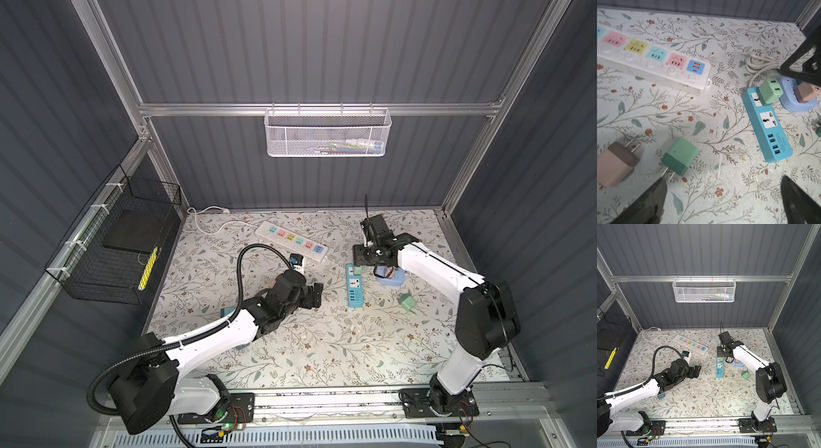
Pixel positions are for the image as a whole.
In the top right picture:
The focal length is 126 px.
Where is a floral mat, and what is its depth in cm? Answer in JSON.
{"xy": [718, 120], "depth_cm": 27.5}
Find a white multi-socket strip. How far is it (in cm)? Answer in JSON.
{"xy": [631, 50], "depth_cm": 25.6}
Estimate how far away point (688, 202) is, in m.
0.199
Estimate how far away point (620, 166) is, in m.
0.175
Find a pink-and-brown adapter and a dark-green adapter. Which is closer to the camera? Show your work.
Pink-and-brown adapter: pixel (612, 165), depth ≈ 17.3 cm
Dark-green adapter: pixel (681, 153), depth ≈ 20.2 cm
Depths: 17.3 < 20.2
Closer: pink-and-brown adapter
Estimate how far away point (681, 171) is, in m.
0.192
